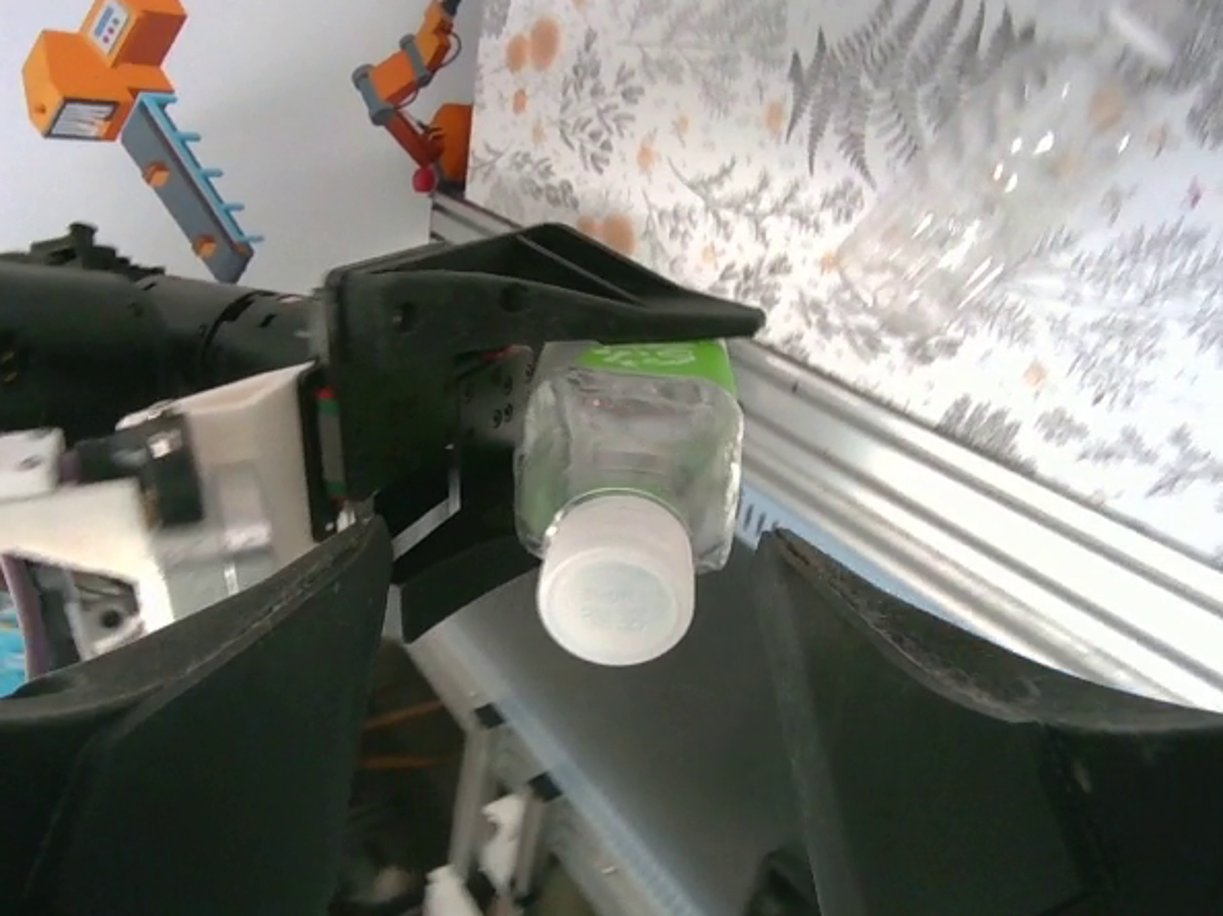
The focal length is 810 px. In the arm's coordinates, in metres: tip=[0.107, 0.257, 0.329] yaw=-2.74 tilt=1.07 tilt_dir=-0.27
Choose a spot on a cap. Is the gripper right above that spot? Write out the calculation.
Cap: pixel (618, 600)
Going straight down, the gripper lands at: (629, 522)
Offset right in the picture ≈ 0.001 m
Offset up in the picture ≈ -0.016 m
Picture right, in the arm's axes = (cos(yaw), sin(yaw)) = (cos(-2.74), sin(-2.74)) = (-0.920, -0.391)
Picture up, in the arm's axes = (-sin(yaw), cos(yaw)) = (0.391, -0.920)
Move = offset right * picture right + offset up * picture up = 0.001 * (-0.920, -0.391) + (-0.016) * (0.391, -0.920) = (-0.007, 0.014) m
New position = tip + move = (0.107, 0.257) + (-0.007, 0.014) = (0.100, 0.271) m
Distance to move = sqrt((-0.007)^2 + 0.014^2) = 0.016 m
Lined up (within 0.02 m)? 0.016 < 0.02, so yes
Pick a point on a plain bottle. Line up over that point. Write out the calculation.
Plain bottle: pixel (989, 171)
Going straight down, the gripper lands at: (629, 522)
Offset right in the picture ≈ -0.108 m (measured parallel to the ground, though from here the point appears right of the landing spot)
Offset up in the picture ≈ 0.072 m
Picture right, in the arm's axes = (cos(yaw), sin(yaw)) = (cos(-2.74), sin(-2.74)) = (-0.920, -0.391)
Picture up, in the arm's axes = (-sin(yaw), cos(yaw)) = (0.391, -0.920)
Move = offset right * picture right + offset up * picture up = -0.108 * (-0.920, -0.391) + 0.072 * (0.391, -0.920) = (0.128, -0.024) m
New position = tip + move = (0.107, 0.257) + (0.128, -0.024) = (0.235, 0.233) m
Distance to move = sqrt(0.128^2 + (-0.024)^2) = 0.130 m
Lined up already (within 0.02 m)? 0.130 >= 0.02, so no
